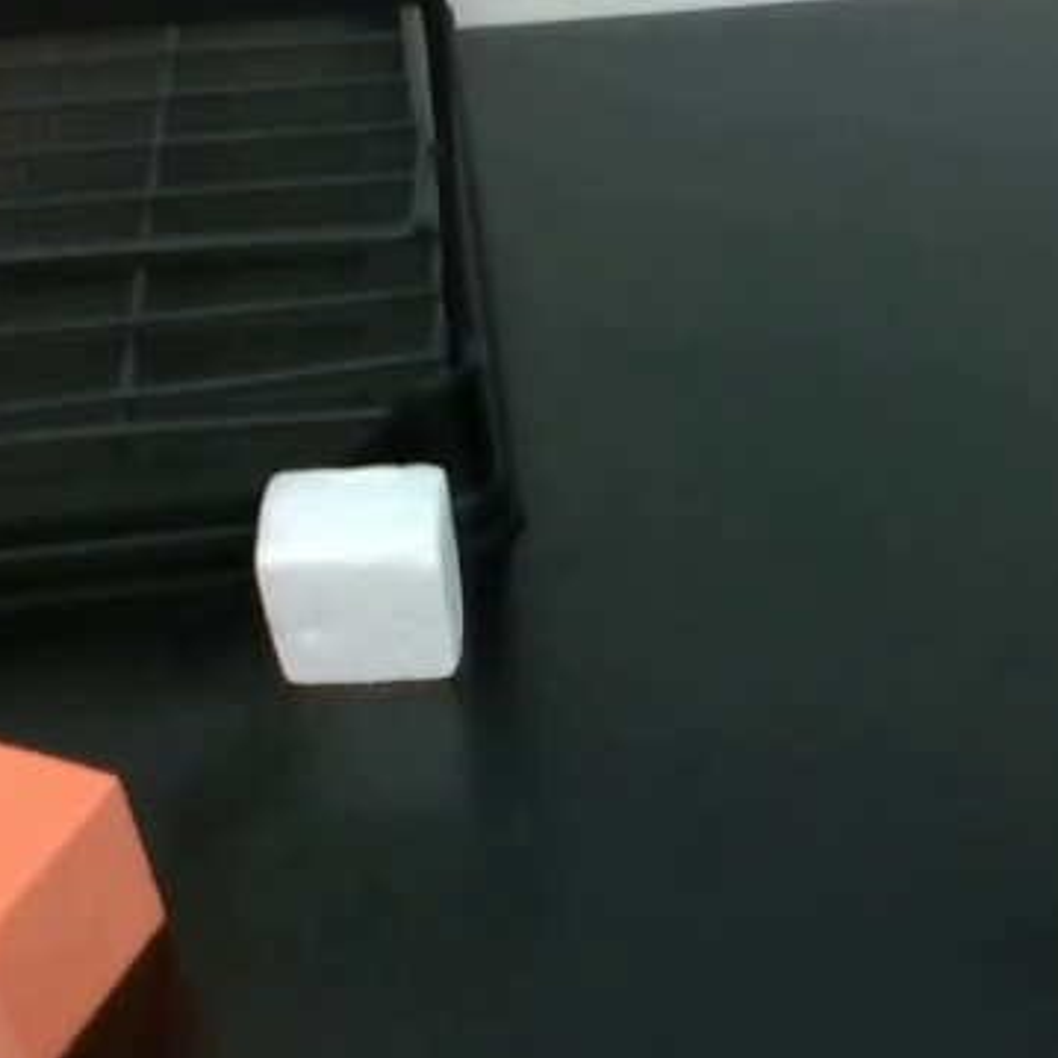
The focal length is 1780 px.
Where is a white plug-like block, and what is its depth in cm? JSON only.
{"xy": [358, 561], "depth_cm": 36.5}
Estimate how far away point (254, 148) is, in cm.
55.1
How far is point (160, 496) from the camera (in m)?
0.40
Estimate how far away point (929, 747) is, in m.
0.36
